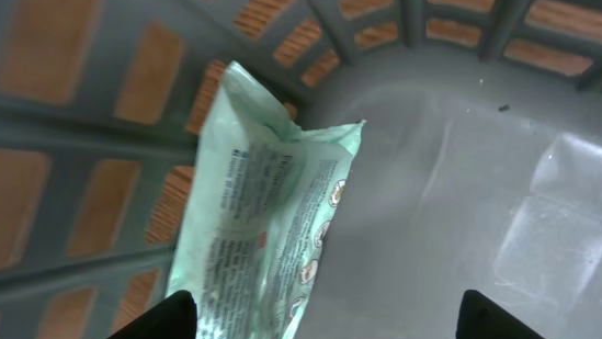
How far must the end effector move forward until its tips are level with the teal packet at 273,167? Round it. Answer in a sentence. The fingertips would draw even with the teal packet at 273,167 after a forward move of 1 in.
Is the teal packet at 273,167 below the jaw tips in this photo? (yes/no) No.
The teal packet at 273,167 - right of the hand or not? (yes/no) No
